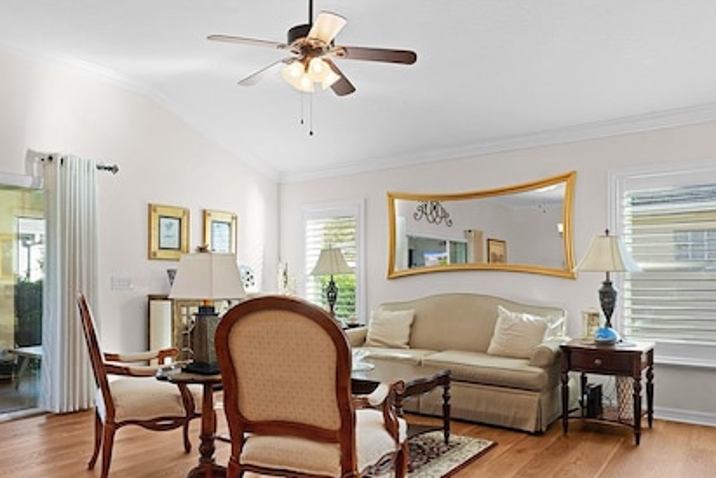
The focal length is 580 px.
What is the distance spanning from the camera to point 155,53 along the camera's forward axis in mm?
4910

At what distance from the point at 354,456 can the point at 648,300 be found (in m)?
3.62

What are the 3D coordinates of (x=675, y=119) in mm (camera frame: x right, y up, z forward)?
(2577, 955, 4859)

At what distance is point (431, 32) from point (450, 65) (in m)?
0.47

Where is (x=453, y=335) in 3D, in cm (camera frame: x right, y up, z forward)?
(93, -95, 555)

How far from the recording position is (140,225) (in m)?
5.68

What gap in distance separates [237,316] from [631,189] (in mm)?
3983

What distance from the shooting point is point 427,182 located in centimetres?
621

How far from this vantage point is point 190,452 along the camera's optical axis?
12.4 feet

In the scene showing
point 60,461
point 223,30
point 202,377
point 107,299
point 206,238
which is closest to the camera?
point 202,377

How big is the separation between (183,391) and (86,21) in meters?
2.96

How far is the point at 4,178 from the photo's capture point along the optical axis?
473cm

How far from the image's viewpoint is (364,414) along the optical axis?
2.84 meters

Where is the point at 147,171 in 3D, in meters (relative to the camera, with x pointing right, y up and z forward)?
(-2.11, 0.65, 5.79)

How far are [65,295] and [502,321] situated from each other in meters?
3.83

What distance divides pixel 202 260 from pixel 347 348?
1064 mm

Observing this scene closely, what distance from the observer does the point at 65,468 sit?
344 centimetres

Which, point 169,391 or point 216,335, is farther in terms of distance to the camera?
point 169,391

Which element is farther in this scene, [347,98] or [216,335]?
[347,98]

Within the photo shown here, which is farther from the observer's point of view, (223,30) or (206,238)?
(206,238)

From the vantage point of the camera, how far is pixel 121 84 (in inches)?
219

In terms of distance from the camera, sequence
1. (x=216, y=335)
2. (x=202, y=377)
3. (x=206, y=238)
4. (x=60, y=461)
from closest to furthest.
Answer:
(x=216, y=335), (x=202, y=377), (x=60, y=461), (x=206, y=238)

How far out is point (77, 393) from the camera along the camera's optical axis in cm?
493
